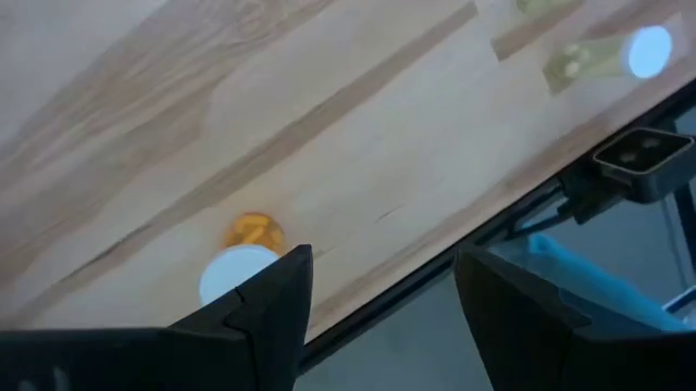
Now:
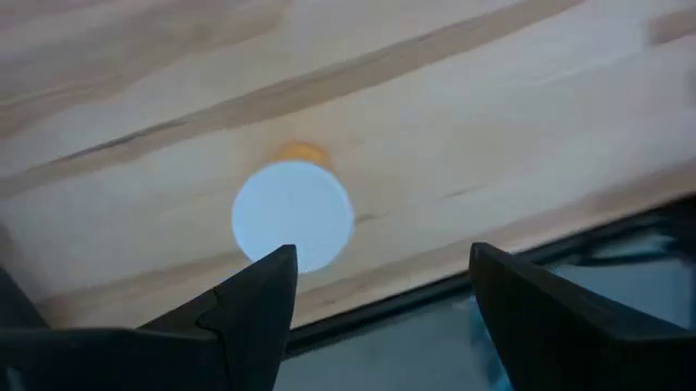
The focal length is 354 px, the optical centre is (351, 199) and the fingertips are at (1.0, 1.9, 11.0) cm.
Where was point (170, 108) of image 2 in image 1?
[137, 216]
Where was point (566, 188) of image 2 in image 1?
[476, 183]
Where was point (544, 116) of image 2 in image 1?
[438, 135]
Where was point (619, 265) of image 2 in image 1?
[534, 232]
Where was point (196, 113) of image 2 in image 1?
[159, 214]
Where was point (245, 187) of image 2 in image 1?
[206, 272]
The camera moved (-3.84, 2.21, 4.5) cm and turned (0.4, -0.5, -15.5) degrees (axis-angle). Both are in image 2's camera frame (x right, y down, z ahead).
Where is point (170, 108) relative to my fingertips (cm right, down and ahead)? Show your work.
Same point in image 1: (137, 216)
Lens distortion: small
Without the rotation = (137, 216) rotated by (-0.4, 0.5, 15.5) degrees = (144, 161)
Parallax in y = 161 - 108 = 53 px
Pixels from centre = 161 - 199 = -38 px
Depth = (focal length * move down - pixels from centre * move ahead) / parallax = (354 * 2.21 - (-38) * 4.5) / 53 = (782.34 - (-171)) / 53 = 953.34 / 53 = 18.0 cm
Right of the camera = (x - centre x) * depth / focal length = (170 - 351) * 18.0 / 354 = -9.2 cm
Down from the camera = (y - centre y) * depth / focal length = (108 - 199) * 18.0 / 354 = -4.6 cm
From the fingertips = (right, down, depth) - fingertips = (-9.2, -4.6, 18.0) - (1.0, 1.9, 11.0) = (-10.2, -6.5, 7.0) cm
Between the fingers? no
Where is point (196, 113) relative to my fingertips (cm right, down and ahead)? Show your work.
Same point in image 1: (159, 214)
Lens distortion: small
Without the rotation = (159, 214) rotated by (-0.4, 0.5, 15.5) degrees = (166, 165)
Parallax in y = 165 - 113 = 52 px
Pixels from centre = 165 - 199 = -34 px
Depth = (focal length * move down - pixels from centre * move ahead) / parallax = (354 * 2.21 - (-34) * 4.5) / 52 = (782.34 - (-153)) / 52 = 935.34 / 52 = 18.0 cm
Right of the camera = (x - centre x) * depth / focal length = (196 - 351) * 18.0 / 354 = -7.9 cm
Down from the camera = (y - centre y) * depth / focal length = (113 - 199) * 18.0 / 354 = -4.4 cm
From the fingertips = (right, down, depth) - fingertips = (-7.9, -4.4, 18.0) - (1.0, 1.9, 11.0) = (-8.9, -6.3, 7.0) cm
Between the fingers? no
